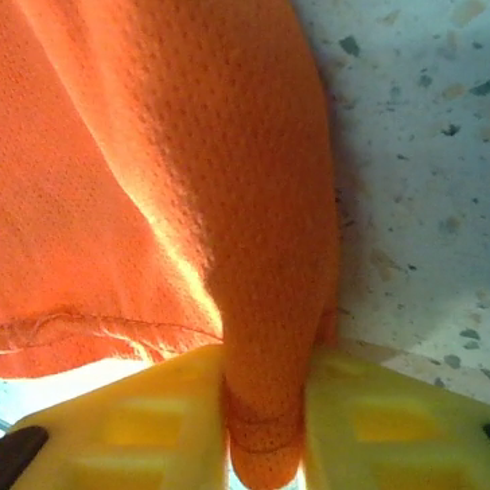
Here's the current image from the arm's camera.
### Is the pointing axis of your fingers within 3 centimeters of the orange cloth at [77, 146]?
No.

### How far forward along the gripper's axis does the orange cloth at [77, 146] sit relative to the gripper's fingertips?
2.2 centimeters.

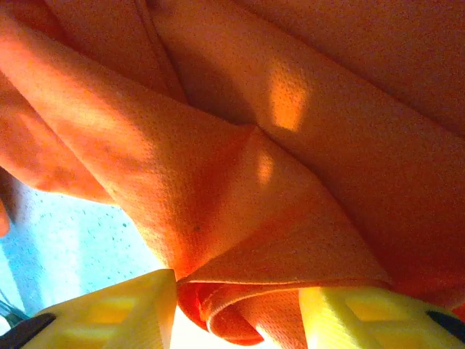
### Is the pointing axis of your fingers within 2 centimeters of the orange cloth at [325, 181]?
No.

### How far forward along the gripper's axis does the orange cloth at [325, 181] sit relative to the gripper's fingertips?
1.5 centimeters.

